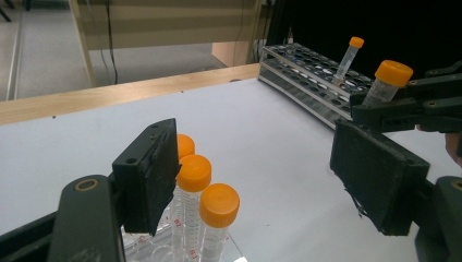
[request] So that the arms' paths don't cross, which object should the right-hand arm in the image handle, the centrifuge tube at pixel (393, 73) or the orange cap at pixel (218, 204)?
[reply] the centrifuge tube
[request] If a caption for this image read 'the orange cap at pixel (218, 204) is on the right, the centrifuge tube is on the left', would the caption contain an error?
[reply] yes
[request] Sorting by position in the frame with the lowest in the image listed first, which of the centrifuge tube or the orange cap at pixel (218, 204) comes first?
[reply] the orange cap
